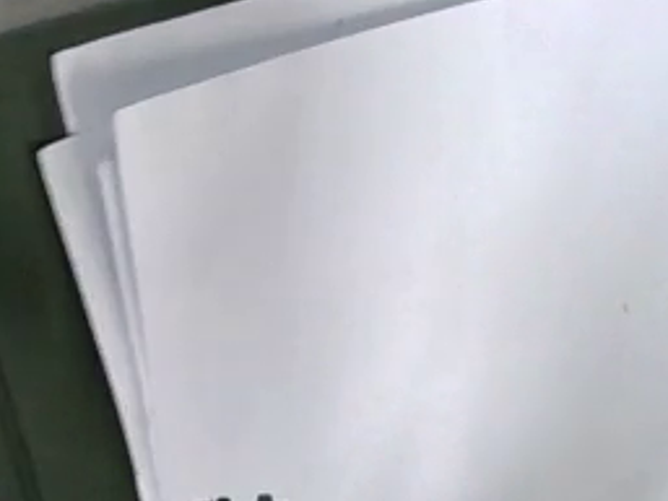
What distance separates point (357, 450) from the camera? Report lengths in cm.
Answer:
22.8 centimeters
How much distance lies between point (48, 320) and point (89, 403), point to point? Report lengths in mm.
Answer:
18 millimeters
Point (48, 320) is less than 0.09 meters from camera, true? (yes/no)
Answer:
No
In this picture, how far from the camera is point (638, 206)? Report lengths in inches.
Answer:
9.9 inches
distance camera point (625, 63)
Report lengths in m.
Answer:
0.236 meters
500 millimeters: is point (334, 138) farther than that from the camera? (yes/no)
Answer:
No
